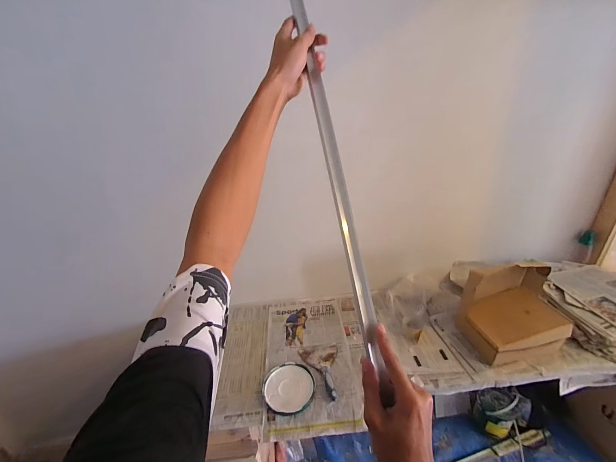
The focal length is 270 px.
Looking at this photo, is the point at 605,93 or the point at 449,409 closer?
the point at 605,93

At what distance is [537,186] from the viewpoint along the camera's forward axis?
4.354 feet

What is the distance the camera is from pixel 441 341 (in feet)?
3.50

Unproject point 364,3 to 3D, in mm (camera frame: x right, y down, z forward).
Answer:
(208, -837, 1004)

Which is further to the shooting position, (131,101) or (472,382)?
(131,101)

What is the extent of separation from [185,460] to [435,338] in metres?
1.07

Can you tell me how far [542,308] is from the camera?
104.3 centimetres

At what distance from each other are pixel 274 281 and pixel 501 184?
1.26 m

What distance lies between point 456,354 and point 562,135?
1.07 metres

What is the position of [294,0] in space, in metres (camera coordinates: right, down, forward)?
(-0.023, -0.384, 0.456)

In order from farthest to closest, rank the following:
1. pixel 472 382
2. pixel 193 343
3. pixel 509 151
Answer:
pixel 509 151
pixel 472 382
pixel 193 343

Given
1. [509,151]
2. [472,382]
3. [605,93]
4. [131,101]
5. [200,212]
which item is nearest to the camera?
[200,212]

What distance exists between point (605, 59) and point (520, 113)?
0.933 feet

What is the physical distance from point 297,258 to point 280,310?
0.868 feet

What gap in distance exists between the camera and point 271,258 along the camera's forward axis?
54.21 inches

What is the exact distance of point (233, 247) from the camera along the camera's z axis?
349 millimetres

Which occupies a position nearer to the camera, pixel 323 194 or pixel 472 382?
pixel 472 382

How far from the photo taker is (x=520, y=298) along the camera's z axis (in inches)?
42.41

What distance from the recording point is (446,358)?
1007 mm

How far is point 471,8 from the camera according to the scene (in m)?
1.03

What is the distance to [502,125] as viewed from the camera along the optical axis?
1285 millimetres

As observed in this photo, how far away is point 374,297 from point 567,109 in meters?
1.15

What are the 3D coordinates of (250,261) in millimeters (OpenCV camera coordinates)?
(-282, 152, 1353)
